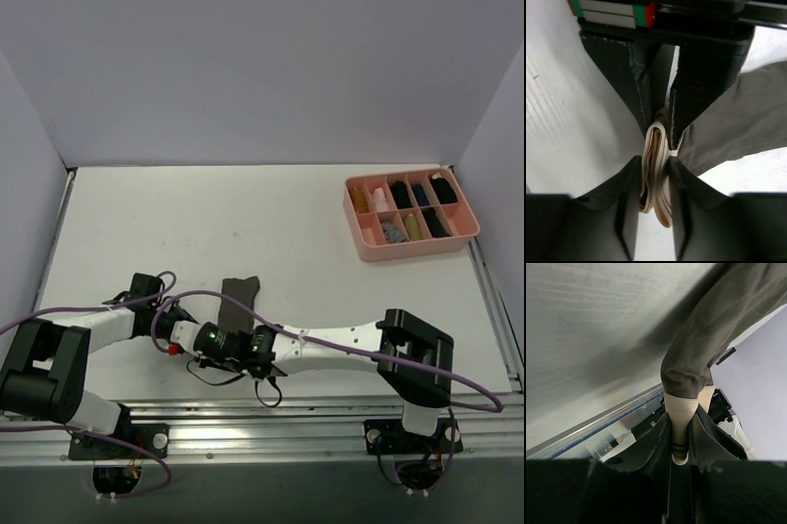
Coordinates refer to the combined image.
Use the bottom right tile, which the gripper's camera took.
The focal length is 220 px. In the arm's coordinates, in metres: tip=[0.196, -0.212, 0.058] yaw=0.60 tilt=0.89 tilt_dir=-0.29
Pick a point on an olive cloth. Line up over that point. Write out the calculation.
Olive cloth: at (736, 320)
Going straight down, the gripper lands at: (638, 358)
Error right in the picture ≈ 0.058 m
Error up in the picture ≈ 0.030 m
Picture right, in the arm's axes = (cos(yaw), sin(yaw)) = (cos(0.60), sin(0.60)) = (0.825, 0.565)
Picture up, in the arm's axes = (-sin(yaw), cos(yaw)) = (-0.565, 0.825)
Move = error right × picture right + error up × picture up = 0.058 × (0.825, 0.565) + 0.030 × (-0.565, 0.825) = (0.031, 0.058) m
New position = tip + move = (0.196, -0.212) + (0.031, 0.058) = (0.227, -0.154) m
Length of the move = √(0.031² + 0.058²) = 0.066 m
Lined up before the move (within 0.02 m)? 0.066 ≥ 0.02, so no
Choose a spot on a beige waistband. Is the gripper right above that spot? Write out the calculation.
Beige waistband: at (679, 422)
Going straight down, the gripper lands at: (638, 358)
Error right in the picture ≈ -0.002 m
Error up in the picture ≈ 0.018 m (measured in the arm's xy plane; from this camera angle, the point appears below the landing spot)
Picture right, in the arm's axes = (cos(yaw), sin(yaw)) = (cos(0.60), sin(0.60)) = (0.825, 0.565)
Picture up, in the arm's axes = (-sin(yaw), cos(yaw)) = (-0.565, 0.825)
Move = error right × picture right + error up × picture up = -0.002 × (0.825, 0.565) + 0.018 × (-0.565, 0.825) = (-0.012, 0.014) m
New position = tip + move = (0.196, -0.212) + (-0.012, 0.014) = (0.184, -0.198) m
Length of the move = √((-0.012)² + 0.014²) = 0.018 m
Lined up (within 0.02 m)? 0.018 < 0.02, so yes
